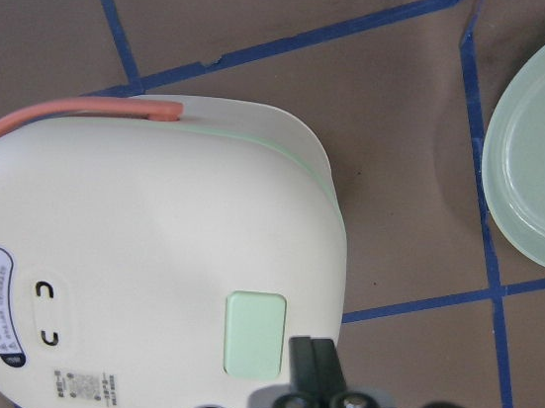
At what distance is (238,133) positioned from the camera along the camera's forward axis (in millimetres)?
203

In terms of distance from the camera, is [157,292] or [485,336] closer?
[157,292]

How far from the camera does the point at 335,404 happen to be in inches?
4.47

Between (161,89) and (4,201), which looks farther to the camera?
(161,89)

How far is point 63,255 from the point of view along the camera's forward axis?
19.4 centimetres

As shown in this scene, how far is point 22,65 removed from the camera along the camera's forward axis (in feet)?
1.162

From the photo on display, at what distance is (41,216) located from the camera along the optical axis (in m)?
0.190

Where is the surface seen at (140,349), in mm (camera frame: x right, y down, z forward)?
(-59, 65, 206)

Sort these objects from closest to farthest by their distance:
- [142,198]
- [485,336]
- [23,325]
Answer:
[142,198]
[23,325]
[485,336]

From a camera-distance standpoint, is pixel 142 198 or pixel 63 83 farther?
pixel 63 83

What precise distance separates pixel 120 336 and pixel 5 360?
0.193ft

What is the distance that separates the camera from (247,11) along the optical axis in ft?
1.062

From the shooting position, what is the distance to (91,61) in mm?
348

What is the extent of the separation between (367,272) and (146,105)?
245 mm

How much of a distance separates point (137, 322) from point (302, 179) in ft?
0.311

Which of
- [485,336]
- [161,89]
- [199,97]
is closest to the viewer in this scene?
[199,97]

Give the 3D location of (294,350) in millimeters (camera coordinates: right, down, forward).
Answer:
(7, 48, 149)

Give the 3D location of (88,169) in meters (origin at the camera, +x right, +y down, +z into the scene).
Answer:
(-0.074, -0.014, 0.186)

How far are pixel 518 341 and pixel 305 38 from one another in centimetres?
31.3

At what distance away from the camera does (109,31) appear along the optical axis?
1.110 feet

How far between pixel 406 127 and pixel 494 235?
0.115m

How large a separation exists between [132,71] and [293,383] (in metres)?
0.288

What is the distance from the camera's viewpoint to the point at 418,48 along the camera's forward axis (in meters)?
0.321
